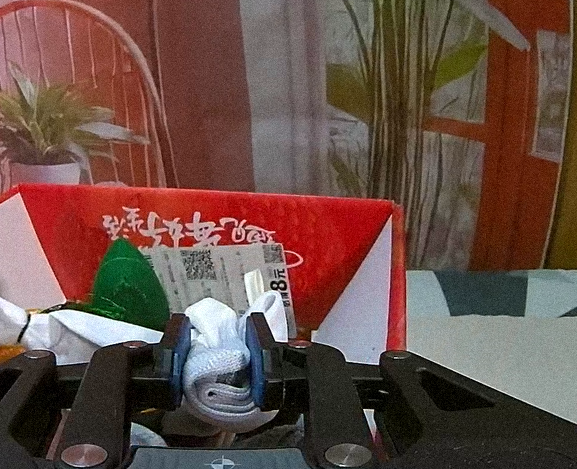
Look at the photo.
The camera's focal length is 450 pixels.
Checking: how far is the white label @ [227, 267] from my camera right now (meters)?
Estimated at 0.306 m.
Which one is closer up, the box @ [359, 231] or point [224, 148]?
The box @ [359, 231] sits closer.
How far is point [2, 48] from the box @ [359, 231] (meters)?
Looks like 0.576 m.
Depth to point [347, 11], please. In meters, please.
That's 0.442 m.
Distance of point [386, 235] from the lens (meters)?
0.254 m.
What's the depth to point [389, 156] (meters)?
Maybe 0.510 m.
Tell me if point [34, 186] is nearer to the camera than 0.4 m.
Yes.
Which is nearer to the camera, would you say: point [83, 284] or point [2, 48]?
Looks like point [83, 284].
